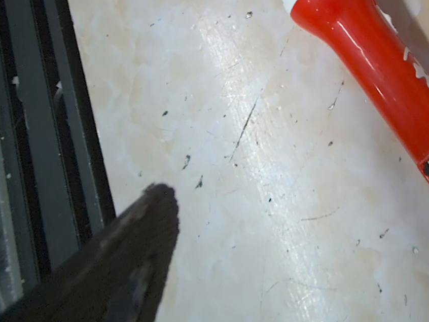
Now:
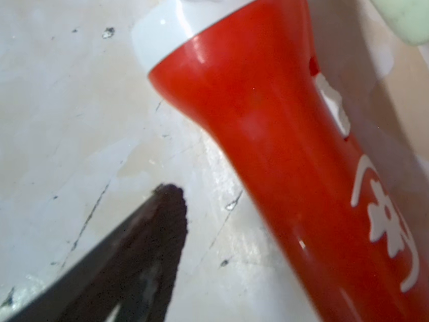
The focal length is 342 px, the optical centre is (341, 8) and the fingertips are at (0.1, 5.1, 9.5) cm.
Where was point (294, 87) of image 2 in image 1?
[365, 9]
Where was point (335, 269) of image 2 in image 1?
[399, 93]
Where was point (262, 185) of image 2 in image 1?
[354, 56]
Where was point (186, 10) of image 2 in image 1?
out of view
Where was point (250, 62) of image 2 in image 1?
out of view
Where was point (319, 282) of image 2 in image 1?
[391, 103]
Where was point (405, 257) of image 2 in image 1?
out of view
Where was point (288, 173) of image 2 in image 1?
[367, 46]
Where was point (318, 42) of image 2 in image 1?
out of view
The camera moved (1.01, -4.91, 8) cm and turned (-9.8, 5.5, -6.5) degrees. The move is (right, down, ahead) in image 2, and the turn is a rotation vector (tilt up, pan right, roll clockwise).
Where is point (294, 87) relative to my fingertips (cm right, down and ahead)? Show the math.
Match in image 1: (365, 9)
Lens distortion: small
Without the rotation = (365, 9) rotated by (9.8, -5.5, 6.5) degrees = (335, -49)
Shift in y = -49 - 87 = -136 px
Pixels from centre = -49 - 8 = -57 px
Depth = (focal length · move down - pixels from centre · move ahead) / shift = (342 · (-4.91) - (-57) · 8) / (-136) = (-1679.22 - (-456)) / (-136) = -1223.22 / (-136) = 9.0 cm
Right of the camera ≈ -1.2 cm
Down from the camera ≈ 1.9 cm
From the fingertips = (right, down, depth) - fingertips = (-1.2, 1.9, 9.0) - (0.1, 5.1, 9.5) = (-1.3, -3.2, -0.5) cm
Would the fingertips close on that exact spot? no
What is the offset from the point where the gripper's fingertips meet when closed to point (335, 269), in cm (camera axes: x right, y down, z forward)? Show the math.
Match in image 1: (399, 93)
Lens distortion: small
Without the rotation = (399, 93) rotated by (9.8, -5.5, 6.5) degrees = (358, 36)
Shift in y = 36 - 269 = -233 px
Pixels from centre = 36 - 8 = 28 px
Depth = (focal length · move down - pixels from centre · move ahead) / shift = (342 · (-4.91) - 28 · 8) / (-233) = (-1679.22 - 224) / (-233) = -1903.22 / (-233) = 8.2 cm
Right of the camera ≈ -0.1 cm
Down from the camera ≈ 5.8 cm
From the fingertips = (right, down, depth) - fingertips = (-0.1, 5.8, 8.2) - (0.1, 5.1, 9.5) = (-0.2, 0.7, -1.3) cm
Would the fingertips close on that exact spot? yes
